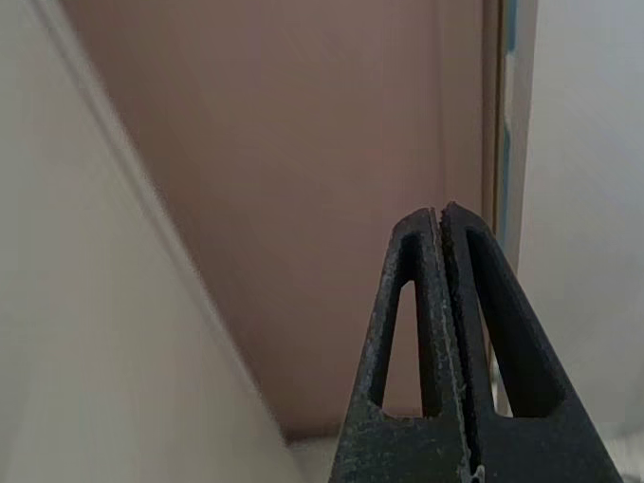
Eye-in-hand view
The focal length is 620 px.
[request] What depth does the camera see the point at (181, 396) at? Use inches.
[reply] 22
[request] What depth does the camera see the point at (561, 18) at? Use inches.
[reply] 20
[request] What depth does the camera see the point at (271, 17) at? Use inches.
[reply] 22
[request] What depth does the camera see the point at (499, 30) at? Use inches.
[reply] 21
